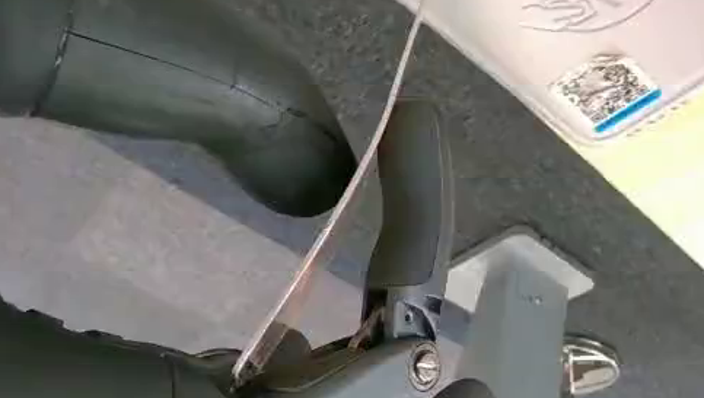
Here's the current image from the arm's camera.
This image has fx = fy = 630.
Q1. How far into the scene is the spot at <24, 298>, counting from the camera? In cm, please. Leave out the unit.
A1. 200.8

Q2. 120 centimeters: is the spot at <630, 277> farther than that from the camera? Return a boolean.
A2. True

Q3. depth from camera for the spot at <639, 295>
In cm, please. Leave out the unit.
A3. 156.9

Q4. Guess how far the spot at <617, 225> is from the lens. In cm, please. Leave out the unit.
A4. 138.8

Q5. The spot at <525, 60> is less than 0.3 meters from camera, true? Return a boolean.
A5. True

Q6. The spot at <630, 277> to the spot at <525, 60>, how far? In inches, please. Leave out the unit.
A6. 58.9

